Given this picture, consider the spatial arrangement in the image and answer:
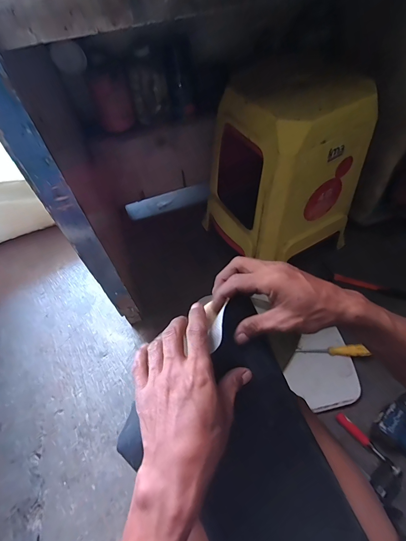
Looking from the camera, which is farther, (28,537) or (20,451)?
(20,451)

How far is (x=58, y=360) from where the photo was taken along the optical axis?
803 mm

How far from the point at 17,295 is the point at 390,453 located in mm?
1103

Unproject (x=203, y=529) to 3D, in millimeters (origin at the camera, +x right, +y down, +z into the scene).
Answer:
(0, 287, 320)

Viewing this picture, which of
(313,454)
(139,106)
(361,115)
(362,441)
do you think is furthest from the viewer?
(139,106)

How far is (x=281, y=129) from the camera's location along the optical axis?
0.55 metres

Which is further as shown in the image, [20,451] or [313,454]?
[20,451]

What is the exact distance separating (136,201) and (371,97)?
0.77 meters

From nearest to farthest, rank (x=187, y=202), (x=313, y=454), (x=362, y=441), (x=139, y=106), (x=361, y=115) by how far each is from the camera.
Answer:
(x=313, y=454), (x=361, y=115), (x=362, y=441), (x=139, y=106), (x=187, y=202)

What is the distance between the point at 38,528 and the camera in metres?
0.61

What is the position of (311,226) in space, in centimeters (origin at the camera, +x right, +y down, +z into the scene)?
(28.8, -11.8, 76.7)

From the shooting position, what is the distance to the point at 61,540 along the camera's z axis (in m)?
0.60

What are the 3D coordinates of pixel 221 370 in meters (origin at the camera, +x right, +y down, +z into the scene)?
(0.022, 0.120, 0.347)

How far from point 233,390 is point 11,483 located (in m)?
0.67

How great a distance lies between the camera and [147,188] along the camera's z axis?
103.7cm

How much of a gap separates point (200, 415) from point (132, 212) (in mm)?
953

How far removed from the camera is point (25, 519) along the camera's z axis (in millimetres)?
616

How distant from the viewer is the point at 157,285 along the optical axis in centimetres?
94.4

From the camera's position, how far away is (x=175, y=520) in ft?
0.74

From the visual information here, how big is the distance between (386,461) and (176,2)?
92.0 centimetres

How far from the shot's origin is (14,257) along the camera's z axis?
1.00m

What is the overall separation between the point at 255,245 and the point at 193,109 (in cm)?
39.4

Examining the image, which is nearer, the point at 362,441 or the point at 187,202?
the point at 362,441
